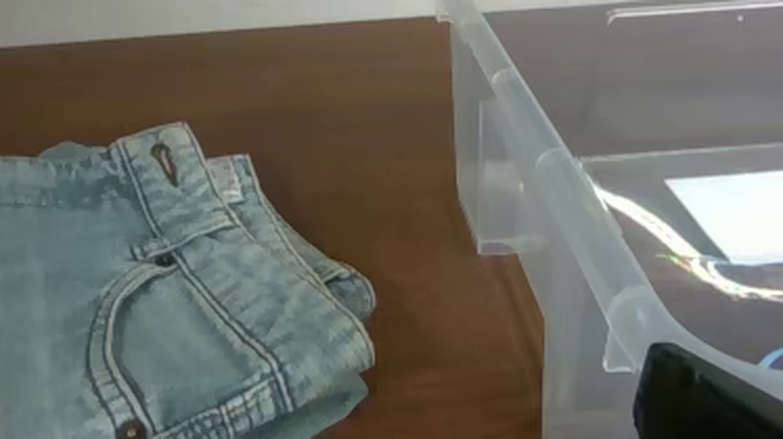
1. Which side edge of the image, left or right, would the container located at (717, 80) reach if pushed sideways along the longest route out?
left
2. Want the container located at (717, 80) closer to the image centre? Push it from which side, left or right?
right
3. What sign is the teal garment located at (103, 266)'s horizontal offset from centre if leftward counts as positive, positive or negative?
positive
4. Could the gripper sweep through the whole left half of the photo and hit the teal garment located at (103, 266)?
yes
